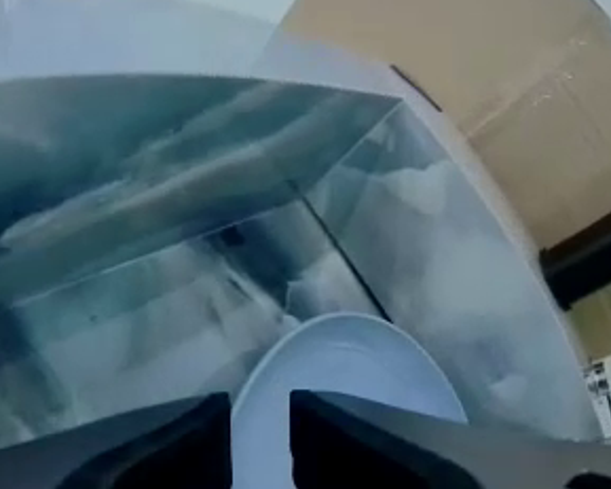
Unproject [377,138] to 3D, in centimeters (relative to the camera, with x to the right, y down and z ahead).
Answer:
(5.7, -8.2, 24.4)

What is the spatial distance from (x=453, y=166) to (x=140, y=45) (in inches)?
8.43

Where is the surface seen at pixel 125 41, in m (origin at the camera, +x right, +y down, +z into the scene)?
(-0.042, -0.051, 0.063)

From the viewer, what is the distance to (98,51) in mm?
55

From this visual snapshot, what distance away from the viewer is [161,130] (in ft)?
0.280

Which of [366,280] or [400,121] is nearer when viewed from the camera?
[400,121]

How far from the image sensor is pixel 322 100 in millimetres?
139

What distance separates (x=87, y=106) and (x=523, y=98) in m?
0.372

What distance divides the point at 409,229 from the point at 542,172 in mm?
178

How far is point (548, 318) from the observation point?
0.214 meters

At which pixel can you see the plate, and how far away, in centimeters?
[375,360], 23.4 centimeters

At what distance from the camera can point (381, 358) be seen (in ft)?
0.777

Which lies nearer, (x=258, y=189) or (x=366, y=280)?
(x=258, y=189)

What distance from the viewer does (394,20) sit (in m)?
0.322

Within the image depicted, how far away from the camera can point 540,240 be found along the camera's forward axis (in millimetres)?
315

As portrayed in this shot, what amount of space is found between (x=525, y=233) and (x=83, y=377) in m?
0.357

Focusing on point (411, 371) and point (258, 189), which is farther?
point (411, 371)

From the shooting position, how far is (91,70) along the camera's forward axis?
0.172ft
